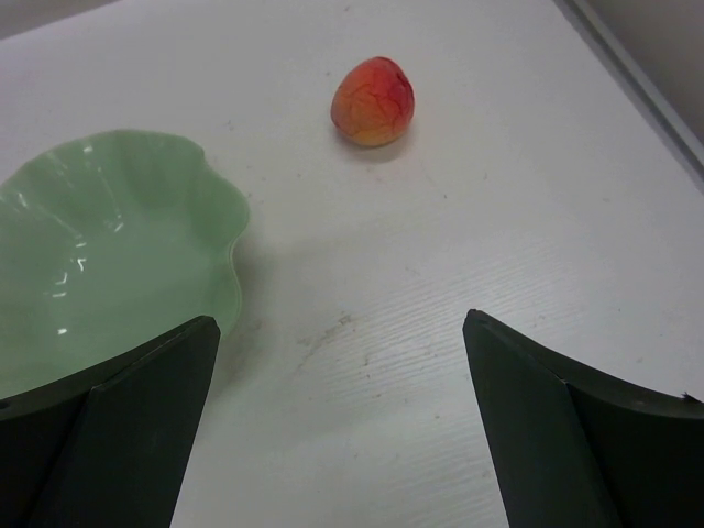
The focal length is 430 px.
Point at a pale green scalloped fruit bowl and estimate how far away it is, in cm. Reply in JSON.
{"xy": [121, 226], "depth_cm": 35.4}
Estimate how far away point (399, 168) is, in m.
0.361
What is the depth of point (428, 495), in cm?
26.6
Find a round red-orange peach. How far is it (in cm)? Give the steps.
Position in the image: (372, 101)
Opposite edges: (337, 128), (407, 81)
Span in the image = √((407 - 337)² + (128 - 81)²) = 84 px
Physical span ≈ 6.6 cm
Depth = focal length · physical span / span in the image = 430 · 6.6 / 84 = 33.8 cm
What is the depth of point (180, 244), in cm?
34.8
